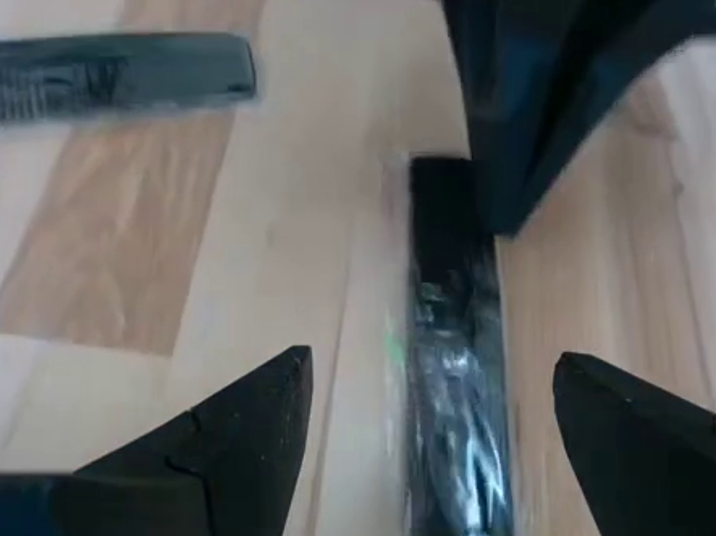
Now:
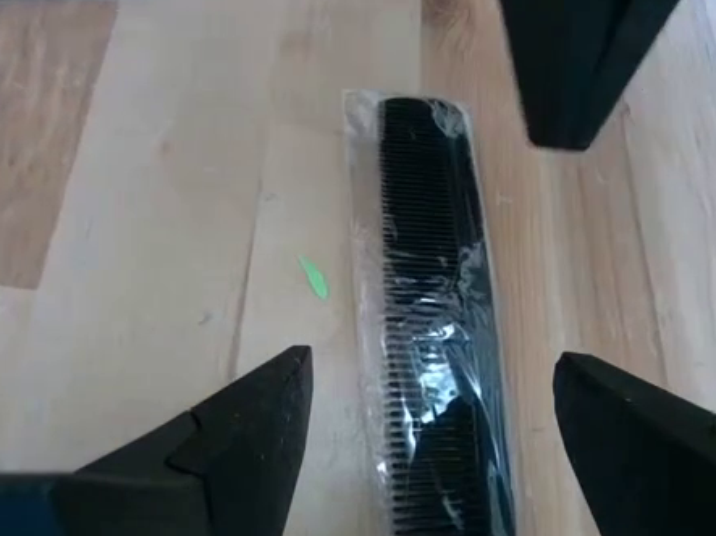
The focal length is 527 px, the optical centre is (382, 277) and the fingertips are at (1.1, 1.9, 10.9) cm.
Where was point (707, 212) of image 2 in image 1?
out of view
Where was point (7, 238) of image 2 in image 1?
[149, 314]
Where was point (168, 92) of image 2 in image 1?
[274, 190]
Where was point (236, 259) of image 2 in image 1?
[328, 332]
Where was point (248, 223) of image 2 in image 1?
[337, 303]
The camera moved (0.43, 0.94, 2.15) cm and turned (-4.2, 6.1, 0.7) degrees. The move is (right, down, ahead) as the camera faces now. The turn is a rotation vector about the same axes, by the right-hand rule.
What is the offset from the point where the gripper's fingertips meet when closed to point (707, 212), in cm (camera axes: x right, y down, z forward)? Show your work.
Same point in image 1: out of view, so can't triangulate
Depth ≈ 18.2 cm
Right of the camera = (x - centre x) × depth / focal length = (707 - 382) × 18.2 / 527 = 11.2 cm
Down from the camera = (y - centre y) × depth / focal length = (212 - 277) × 18.2 / 527 = -2.2 cm
Offset = (right, down, depth) - fingertips = (11.2, -2.2, 18.2) - (1.1, 1.9, 10.9) = (10.1, -4.1, 7.3) cm
Between the fingers? no
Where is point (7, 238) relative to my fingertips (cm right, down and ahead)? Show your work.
Same point in image 1: (149, 314)
Lens distortion: small
Corrected for the turn = (149, 314) rotated by (4.2, -6.1, -0.7) degrees = (79, 280)
Shift in x = 79 - 7 = 72 px
Pixels from centre = 79 - 382 = -303 px
Depth = (focal length × move right - pixels from centre × move ahead) / shift = (527 × 0.43 - (-303) × 2.15) / 72 = (226.61 - (-651.45)) / 72 = 878.06 / 72 = 12.2 cm
Right of the camera = (x - centre x) × depth / focal length = (7 - 382) × 12.2 / 527 = -8.7 cm
Down from the camera = (y - centre y) × depth / focal length = (238 - 277) × 12.2 / 527 = -0.9 cm
Offset = (right, down, depth) - fingertips = (-8.7, -0.9, 12.2) - (1.1, 1.9, 10.9) = (-9.8, -2.8, 1.3) cm
Between the fingers? no
